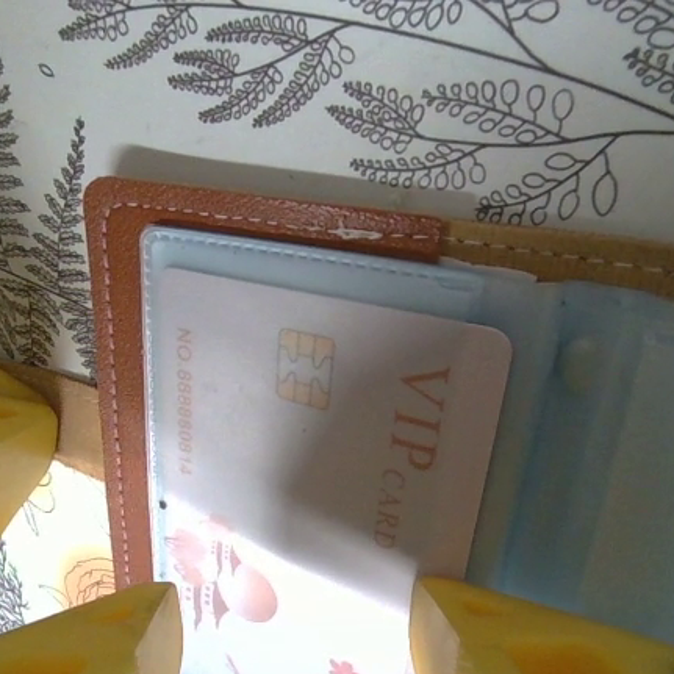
jaws-to-brown leather card holder at (121, 391) translation (millimeters; use signs: + is left and up and forward): [31, 22, 30]
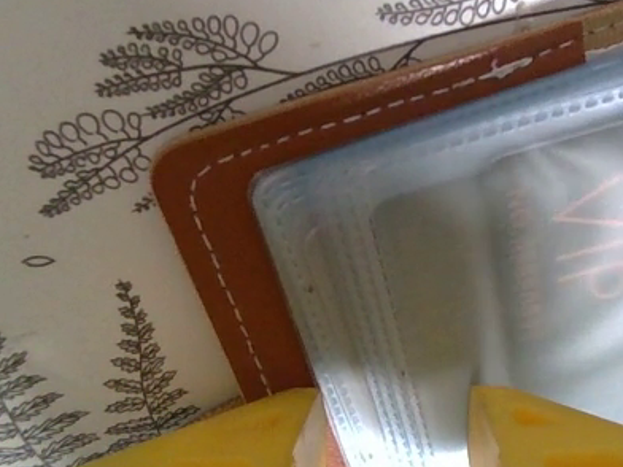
jaws-to-card holder at (228, 224) translation (millimeters; use signs: + is left and up and forward): [21, 34, -2]
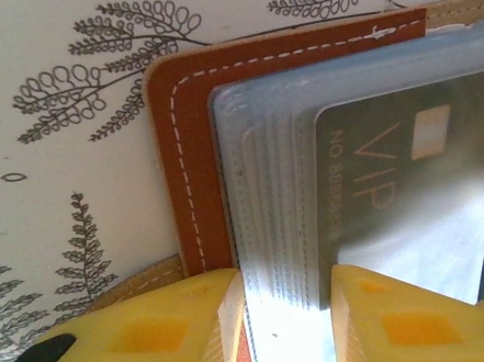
jaws-to-grey credit card at (414, 182) translation (millimeters; positive means left and up and forward): [-29, 20, 10]
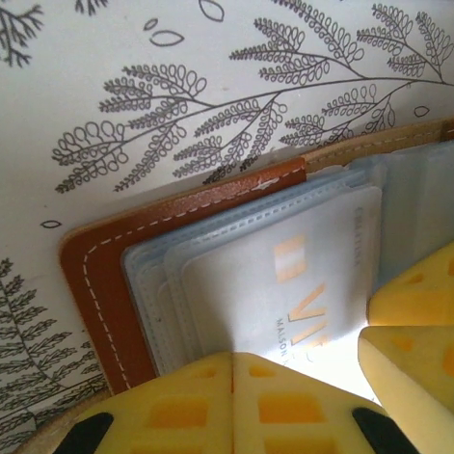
jaws-to-credit card at (299, 280) translation (millimeters; use signs: + is left and up and forward): [-17, 20, 9]
